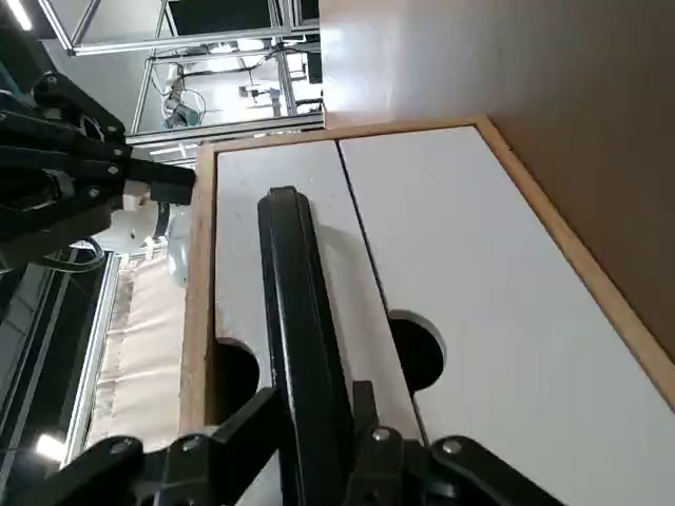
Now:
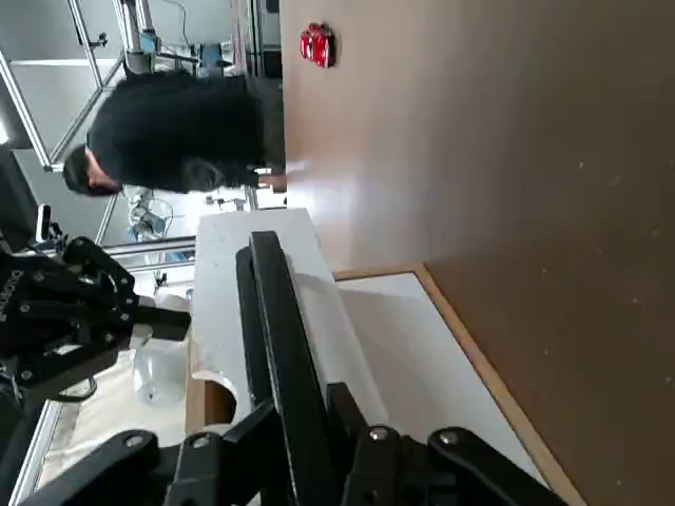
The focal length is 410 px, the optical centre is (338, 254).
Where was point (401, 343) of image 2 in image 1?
[456, 207]
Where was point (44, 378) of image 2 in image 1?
[17, 235]
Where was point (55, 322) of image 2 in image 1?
[27, 171]
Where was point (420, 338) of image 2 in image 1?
[481, 203]
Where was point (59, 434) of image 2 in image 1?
[117, 315]
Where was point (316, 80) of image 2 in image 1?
out of view
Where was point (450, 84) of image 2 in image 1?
out of view
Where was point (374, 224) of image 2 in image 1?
[424, 79]
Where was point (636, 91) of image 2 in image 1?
out of view
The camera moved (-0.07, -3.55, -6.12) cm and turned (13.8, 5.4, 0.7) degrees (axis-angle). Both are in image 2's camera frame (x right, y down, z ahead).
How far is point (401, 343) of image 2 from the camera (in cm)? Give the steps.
In image 1: (456, 207)
Lens distortion: small
Without the rotation = (456, 207) rotated by (-13.8, -5.4, -0.7) degrees = (415, 305)
Shift in y = 305 − 343 = -38 px
Pixels from centre = 305 − 254 = 51 px
Depth = (focal length × move down − pixels from centre × move ahead) / shift = (410 × (-3.55) − 51 × (-6.12)) / (-38) = (-1455.5 − (-312.12)) / (-38) = -1143.38 / (-38) = 30.1 cm
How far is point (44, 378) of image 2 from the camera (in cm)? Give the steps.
In image 1: (17, 235)
Lens distortion: small
Without the rotation = (17, 235) rotated by (-13.8, -5.4, -0.7) degrees = (-58, 342)
Shift in x = -58 − 44 = -102 px
Pixels from centre = -58 − 338 = -396 px
Depth = (focal length × move right − pixels from centre × move ahead) / shift = (410 × (-0.07) − (-396) × (-6.12)) / (-102) = (-28.7 − 2423.52) / (-102) = -2452.22 / (-102) = 24.0 cm
